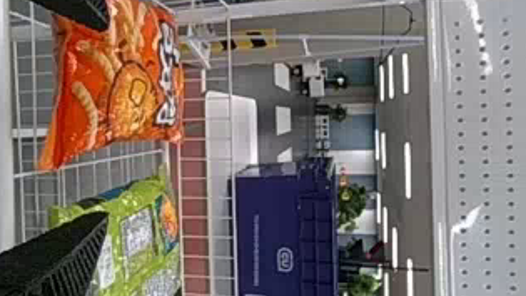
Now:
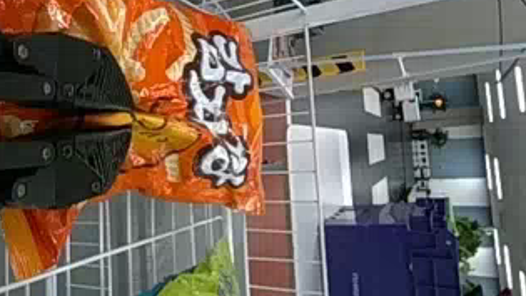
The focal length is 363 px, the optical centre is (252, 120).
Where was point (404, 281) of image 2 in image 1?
[294, 219]
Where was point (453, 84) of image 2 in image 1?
[354, 64]
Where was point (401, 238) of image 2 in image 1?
[293, 185]
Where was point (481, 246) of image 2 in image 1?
[366, 208]
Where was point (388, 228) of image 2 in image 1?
[283, 178]
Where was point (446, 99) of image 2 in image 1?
[347, 78]
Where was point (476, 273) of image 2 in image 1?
[360, 231]
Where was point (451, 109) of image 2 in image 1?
[351, 87]
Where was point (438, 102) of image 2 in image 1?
[340, 80]
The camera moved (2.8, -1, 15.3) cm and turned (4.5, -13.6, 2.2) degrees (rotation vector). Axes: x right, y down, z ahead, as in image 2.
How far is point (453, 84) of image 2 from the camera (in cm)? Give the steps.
Same point in image 1: (354, 64)
Lens distortion: small
With the camera's turn undone = (354, 64) rotated by (-4.5, 13.6, -2.2) degrees = (452, 83)
Disparity in x = 452 − 453 = -1 px, too small to triangulate
Depth by eye ≈ 761.5 cm
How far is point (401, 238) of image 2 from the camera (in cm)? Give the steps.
Same point in image 1: (293, 185)
Lens distortion: small
With the camera's turn undone = (293, 185) rotated by (-4.5, 13.6, -2.2) degrees = (389, 216)
Disparity in y = 216 − 238 = -22 px
Pixels from centre = 216 − 120 = 96 px
Depth = (focal length × move down − pixels from centre × move ahead) ÷ disparity = (363 × (-1) − 96 × 15.3) ÷ (-22) = (-363 − 1468.8) ÷ (-22) = -1831.8 ÷ (-22) = 83.3 cm
